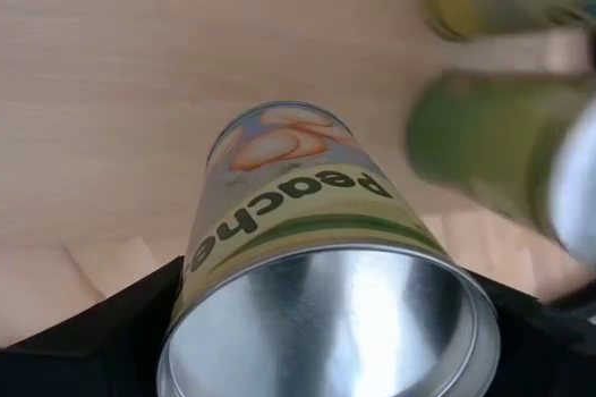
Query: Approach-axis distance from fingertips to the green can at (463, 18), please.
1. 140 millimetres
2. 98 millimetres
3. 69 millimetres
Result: 2.
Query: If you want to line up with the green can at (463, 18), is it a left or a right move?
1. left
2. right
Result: 2.
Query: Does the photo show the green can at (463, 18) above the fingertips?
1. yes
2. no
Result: 1.
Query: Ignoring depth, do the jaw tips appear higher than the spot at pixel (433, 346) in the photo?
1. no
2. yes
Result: 2.
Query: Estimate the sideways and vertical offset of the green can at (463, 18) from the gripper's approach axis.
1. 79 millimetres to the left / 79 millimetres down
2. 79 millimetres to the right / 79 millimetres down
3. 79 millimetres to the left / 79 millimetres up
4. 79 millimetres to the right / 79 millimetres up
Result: 4.
